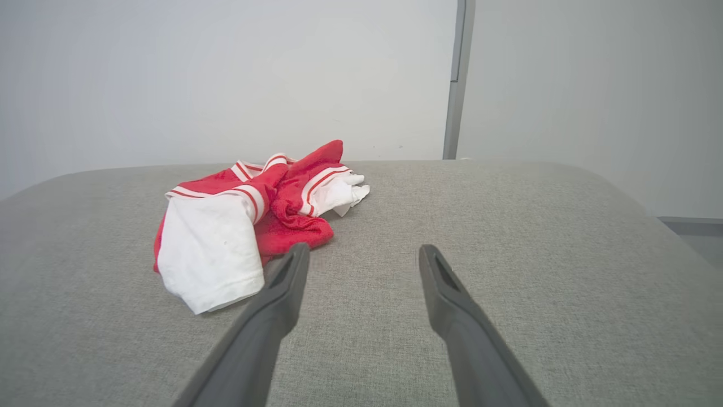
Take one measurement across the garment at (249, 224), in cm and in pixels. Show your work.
True size ≈ 23.7 cm
Endpoints: (154, 265), (363, 176)
Size in the image = √((363 − 154)² + (265 − 176)²) = 227 px
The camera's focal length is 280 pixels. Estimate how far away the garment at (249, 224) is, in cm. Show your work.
Distance = focal length × true size ÷ size in the image = 280 × 23.7 ÷ 227 = 29.2 cm
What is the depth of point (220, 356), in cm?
6.2
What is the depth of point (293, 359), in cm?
19.2
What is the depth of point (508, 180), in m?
0.386
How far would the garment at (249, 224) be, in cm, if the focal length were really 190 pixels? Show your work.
Distance = focal length × true size ÷ size in the image = 190 × 23.7 ÷ 227 = 19.8 cm
